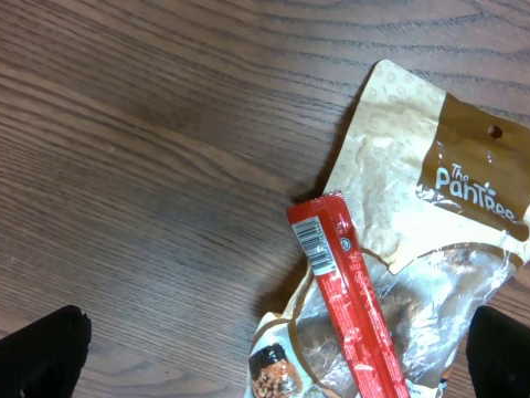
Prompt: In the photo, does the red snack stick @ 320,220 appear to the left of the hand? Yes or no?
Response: No.

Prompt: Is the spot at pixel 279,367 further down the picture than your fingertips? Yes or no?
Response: Yes.

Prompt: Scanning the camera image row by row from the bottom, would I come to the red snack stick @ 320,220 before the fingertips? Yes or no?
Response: No.

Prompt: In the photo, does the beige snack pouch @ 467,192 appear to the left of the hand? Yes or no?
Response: No.

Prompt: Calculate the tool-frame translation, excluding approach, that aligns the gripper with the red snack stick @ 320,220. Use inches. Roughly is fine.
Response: Right 1 in and down 1 in.

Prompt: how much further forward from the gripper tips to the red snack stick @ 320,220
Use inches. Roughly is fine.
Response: 4 in.

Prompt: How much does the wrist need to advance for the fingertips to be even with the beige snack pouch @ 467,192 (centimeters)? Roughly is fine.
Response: 10 cm.

